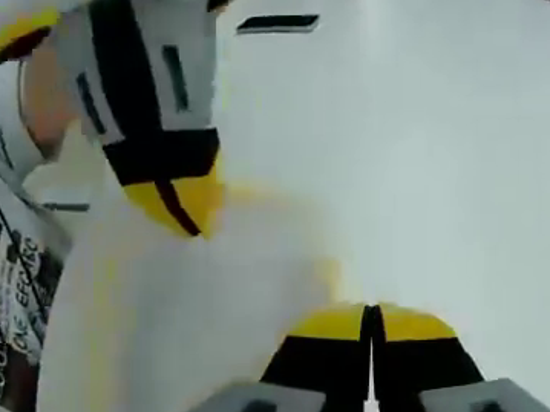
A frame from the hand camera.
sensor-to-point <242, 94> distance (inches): 16.1
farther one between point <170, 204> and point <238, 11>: point <238, 11>
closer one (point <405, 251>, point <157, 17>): point <157, 17>
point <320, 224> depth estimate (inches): 10.3
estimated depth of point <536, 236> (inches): 8.3
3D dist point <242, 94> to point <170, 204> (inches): 11.7
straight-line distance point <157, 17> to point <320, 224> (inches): 8.1
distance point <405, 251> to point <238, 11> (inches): 27.3
